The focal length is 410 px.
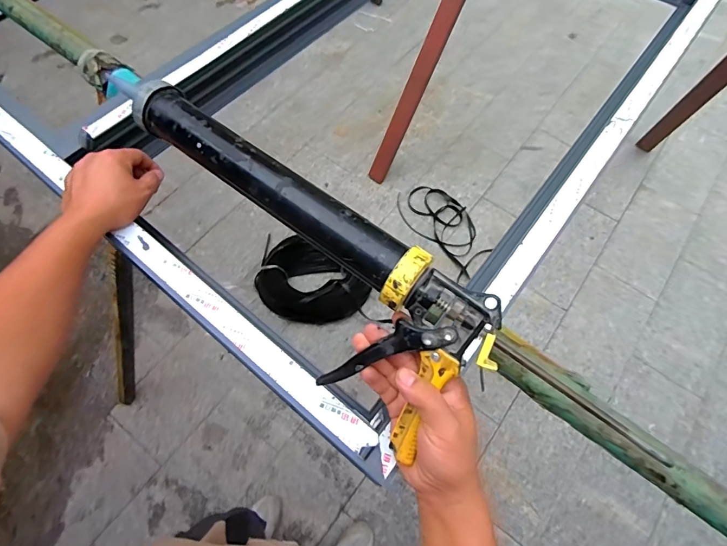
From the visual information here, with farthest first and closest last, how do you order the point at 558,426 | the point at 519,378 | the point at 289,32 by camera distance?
the point at 558,426 > the point at 289,32 > the point at 519,378

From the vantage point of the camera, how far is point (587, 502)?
157.2cm

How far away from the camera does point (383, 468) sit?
0.437 m

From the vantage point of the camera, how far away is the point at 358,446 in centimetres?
44.4

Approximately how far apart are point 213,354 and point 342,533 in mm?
813

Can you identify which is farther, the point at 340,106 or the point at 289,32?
the point at 340,106

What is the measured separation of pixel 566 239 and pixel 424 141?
88.2cm

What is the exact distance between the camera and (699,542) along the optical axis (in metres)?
1.571

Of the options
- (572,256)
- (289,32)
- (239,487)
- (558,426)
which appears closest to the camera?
(289,32)

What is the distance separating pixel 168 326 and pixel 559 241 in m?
1.885

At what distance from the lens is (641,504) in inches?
62.58

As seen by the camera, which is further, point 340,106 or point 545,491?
point 340,106

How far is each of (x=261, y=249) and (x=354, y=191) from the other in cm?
54.7

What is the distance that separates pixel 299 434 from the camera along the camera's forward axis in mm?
1561

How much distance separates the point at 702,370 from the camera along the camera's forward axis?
5.997ft

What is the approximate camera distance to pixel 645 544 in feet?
5.071

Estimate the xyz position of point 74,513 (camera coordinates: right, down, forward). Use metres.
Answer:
(-1.025, 0.851, 1.407)

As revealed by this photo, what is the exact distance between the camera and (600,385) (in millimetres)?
1779

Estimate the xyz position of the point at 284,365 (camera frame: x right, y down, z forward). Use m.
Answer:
(-0.093, 0.107, 0.474)

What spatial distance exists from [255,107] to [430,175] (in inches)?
40.20

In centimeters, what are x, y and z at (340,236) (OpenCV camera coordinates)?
(-2.3, -3.5, 39.5)

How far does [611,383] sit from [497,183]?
3.409 ft
